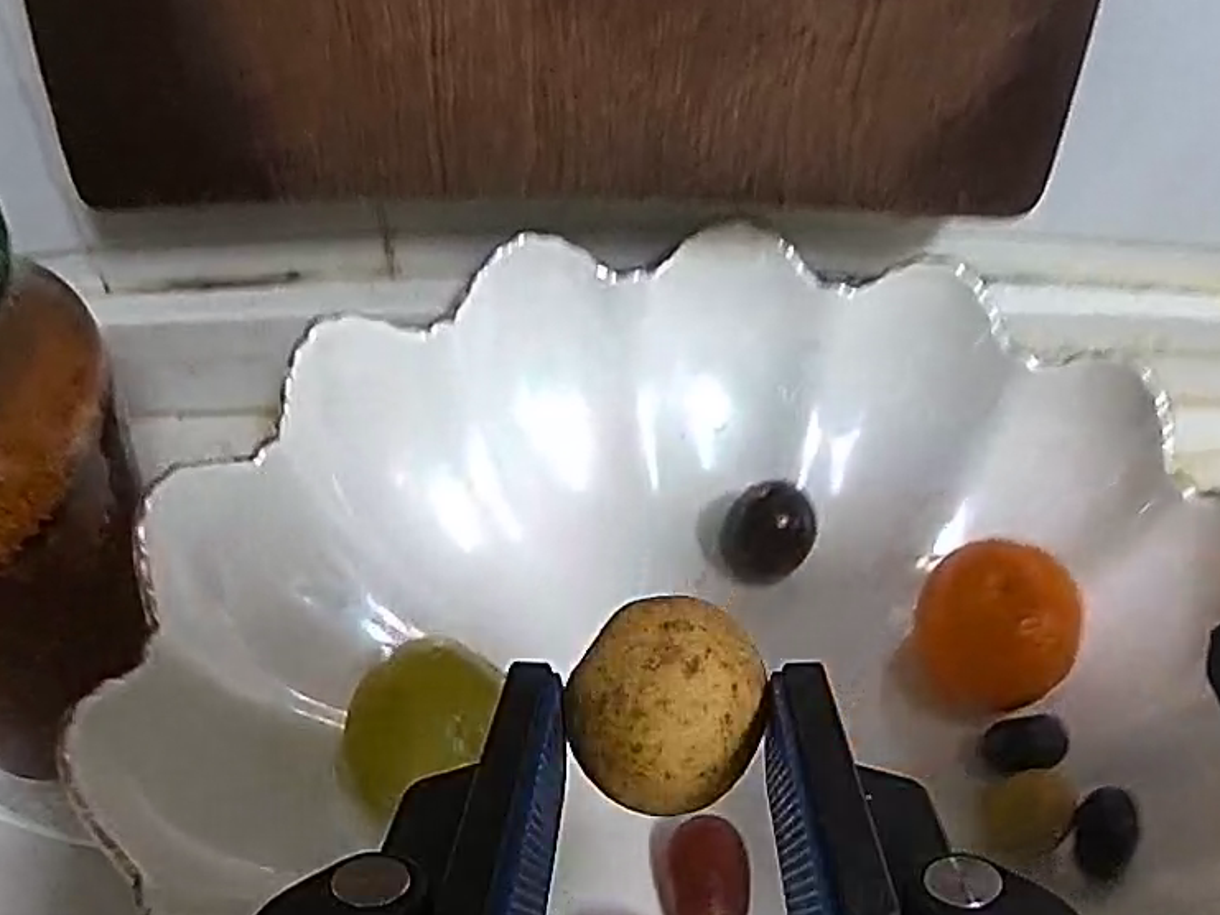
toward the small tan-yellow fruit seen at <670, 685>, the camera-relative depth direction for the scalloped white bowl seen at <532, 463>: closer
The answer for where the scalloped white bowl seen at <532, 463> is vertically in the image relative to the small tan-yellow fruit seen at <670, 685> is up.
